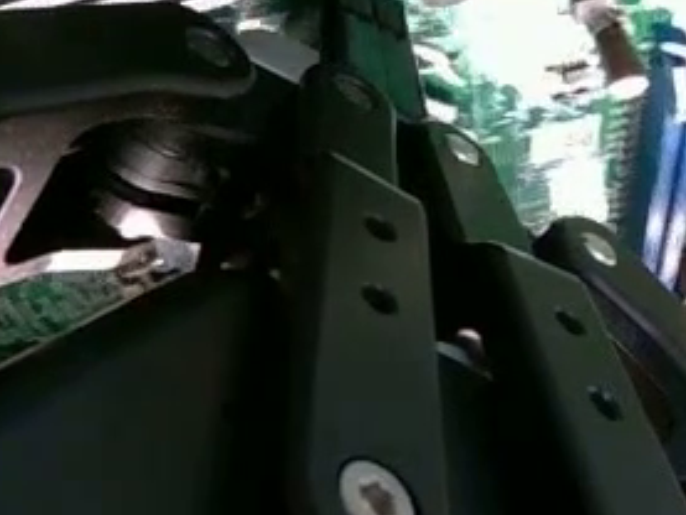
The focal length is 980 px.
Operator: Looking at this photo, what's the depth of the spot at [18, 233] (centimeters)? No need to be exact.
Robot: Around 11 centimeters.
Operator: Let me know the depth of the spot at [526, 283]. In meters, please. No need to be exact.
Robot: The spot at [526, 283] sits about 0.10 meters away.
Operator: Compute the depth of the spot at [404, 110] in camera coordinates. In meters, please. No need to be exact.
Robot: 0.14 meters from the camera.
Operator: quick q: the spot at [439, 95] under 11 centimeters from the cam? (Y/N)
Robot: N.
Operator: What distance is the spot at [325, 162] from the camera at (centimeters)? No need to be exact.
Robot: Somewhere near 10 centimeters.
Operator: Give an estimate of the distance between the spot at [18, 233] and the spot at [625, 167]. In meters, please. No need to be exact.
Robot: Best guess: 0.14 meters.
